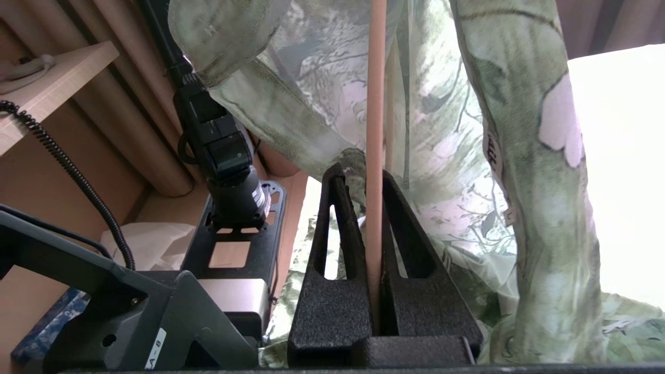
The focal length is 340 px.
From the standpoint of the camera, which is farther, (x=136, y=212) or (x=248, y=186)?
(x=136, y=212)

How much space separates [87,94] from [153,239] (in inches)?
26.04

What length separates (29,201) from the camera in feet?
4.07

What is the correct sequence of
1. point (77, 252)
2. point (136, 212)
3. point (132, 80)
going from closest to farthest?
point (77, 252)
point (132, 80)
point (136, 212)

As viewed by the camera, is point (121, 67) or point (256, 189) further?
point (121, 67)

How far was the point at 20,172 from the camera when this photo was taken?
4.011ft

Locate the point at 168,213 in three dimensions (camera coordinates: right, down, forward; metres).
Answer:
(-0.820, 0.127, 1.643)

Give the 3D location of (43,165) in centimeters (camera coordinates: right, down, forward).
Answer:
(-114.7, -8.7, 130.6)

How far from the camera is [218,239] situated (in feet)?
1.89

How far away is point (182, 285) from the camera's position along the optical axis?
0.843ft

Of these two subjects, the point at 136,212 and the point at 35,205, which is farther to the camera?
the point at 136,212

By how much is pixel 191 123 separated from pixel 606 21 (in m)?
1.43

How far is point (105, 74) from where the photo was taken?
4.315 feet

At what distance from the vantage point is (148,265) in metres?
1.38

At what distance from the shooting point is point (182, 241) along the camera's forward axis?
1.45 metres

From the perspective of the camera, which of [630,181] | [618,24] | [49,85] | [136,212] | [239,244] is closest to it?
[630,181]

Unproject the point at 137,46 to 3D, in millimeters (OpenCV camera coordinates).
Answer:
(-717, -514, 1210)

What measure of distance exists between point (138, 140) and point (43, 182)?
380 millimetres

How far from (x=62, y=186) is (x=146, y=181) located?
415 mm

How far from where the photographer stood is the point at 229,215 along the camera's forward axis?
22.74 inches

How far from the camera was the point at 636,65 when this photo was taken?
1.987ft

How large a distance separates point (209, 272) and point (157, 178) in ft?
4.38

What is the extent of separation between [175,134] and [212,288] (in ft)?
4.00
